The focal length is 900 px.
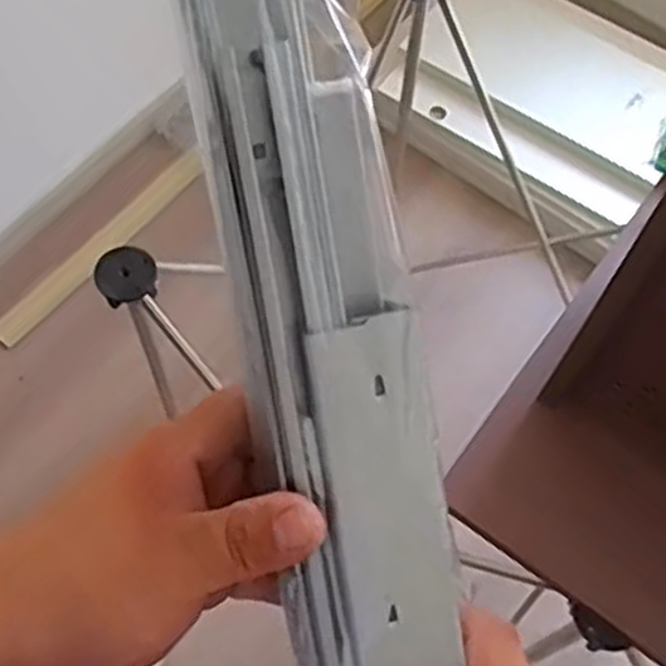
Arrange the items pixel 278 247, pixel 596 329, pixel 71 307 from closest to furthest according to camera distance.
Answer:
pixel 278 247 → pixel 596 329 → pixel 71 307

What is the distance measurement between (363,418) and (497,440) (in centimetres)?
53.3

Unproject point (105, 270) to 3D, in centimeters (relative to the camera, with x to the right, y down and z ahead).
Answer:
(-22.7, -6.2, 89.3)

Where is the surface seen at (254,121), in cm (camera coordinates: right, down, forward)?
(-2.7, -7.3, 31.1)

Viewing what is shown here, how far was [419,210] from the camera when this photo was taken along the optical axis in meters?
1.812

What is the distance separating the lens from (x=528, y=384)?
0.840m

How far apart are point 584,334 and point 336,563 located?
43.8 cm

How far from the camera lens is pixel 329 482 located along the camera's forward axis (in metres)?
0.319

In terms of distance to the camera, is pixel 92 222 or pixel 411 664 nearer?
pixel 411 664

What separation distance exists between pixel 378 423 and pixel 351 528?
39 mm

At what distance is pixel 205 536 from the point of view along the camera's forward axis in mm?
317

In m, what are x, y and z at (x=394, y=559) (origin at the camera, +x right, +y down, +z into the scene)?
(0.022, 0.082, 0.325)

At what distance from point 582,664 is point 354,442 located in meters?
1.258

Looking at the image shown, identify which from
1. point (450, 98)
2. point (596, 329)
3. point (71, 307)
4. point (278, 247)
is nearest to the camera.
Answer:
point (278, 247)

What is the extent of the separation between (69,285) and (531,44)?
128.4cm

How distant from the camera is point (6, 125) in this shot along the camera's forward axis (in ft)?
1.836

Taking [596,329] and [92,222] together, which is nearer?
[596,329]

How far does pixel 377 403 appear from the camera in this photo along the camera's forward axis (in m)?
0.317

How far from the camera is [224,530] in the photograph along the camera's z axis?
12.44 inches

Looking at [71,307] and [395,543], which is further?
[71,307]

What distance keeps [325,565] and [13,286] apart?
61.07 inches

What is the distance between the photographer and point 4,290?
1.717 metres

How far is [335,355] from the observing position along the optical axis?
1.022 ft
